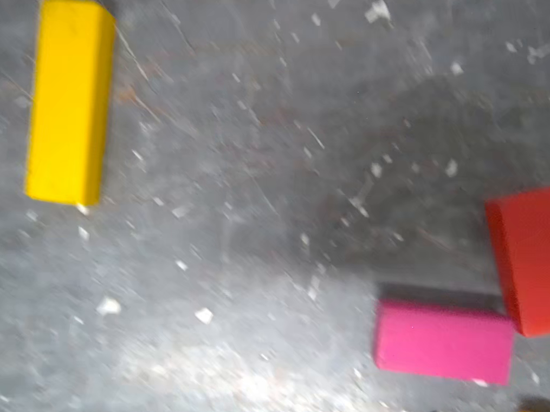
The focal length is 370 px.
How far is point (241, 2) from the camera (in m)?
0.183
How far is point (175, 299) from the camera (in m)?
0.190
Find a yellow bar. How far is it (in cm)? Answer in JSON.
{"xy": [77, 25], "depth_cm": 17.3}
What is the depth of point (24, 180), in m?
0.194
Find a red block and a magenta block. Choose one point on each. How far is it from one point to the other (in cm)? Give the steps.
Red block: pixel (529, 218), depth ≈ 16.5 cm
Magenta block: pixel (431, 340), depth ≈ 17.0 cm
Offset in the image plane ≈ 6.8 cm
Depth offset = 17.0 - 16.5 = 0.5 cm
Straight-line distance = √(offset in the image plane² + depth offset²) = √(6.8² + 0.5²) = 6.8 cm
